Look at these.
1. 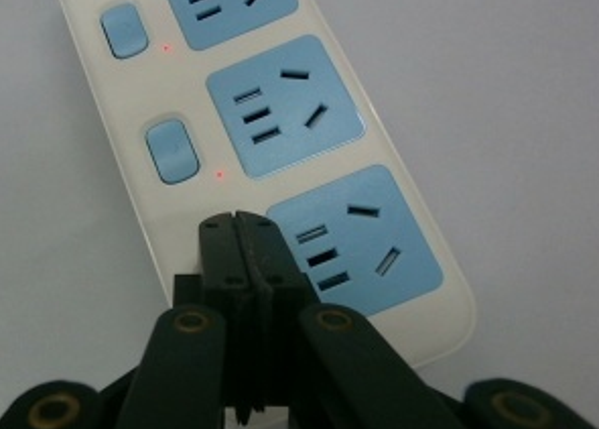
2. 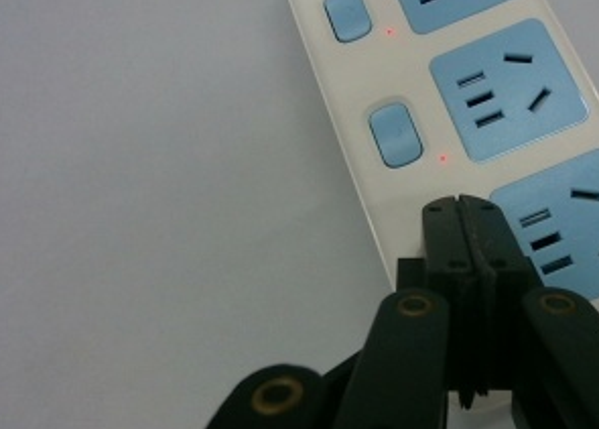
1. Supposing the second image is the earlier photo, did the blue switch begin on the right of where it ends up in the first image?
Yes
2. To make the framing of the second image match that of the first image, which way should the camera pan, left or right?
Right
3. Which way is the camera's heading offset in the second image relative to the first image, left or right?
Left
